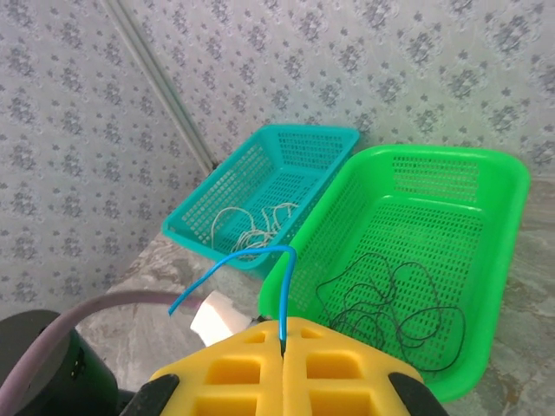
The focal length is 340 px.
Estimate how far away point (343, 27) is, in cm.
54.7
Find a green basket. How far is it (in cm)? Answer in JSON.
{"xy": [440, 208], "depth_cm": 56.2}
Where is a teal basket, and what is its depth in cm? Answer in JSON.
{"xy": [288, 164], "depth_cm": 80.0}
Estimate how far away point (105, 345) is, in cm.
61.2
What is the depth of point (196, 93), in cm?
82.8
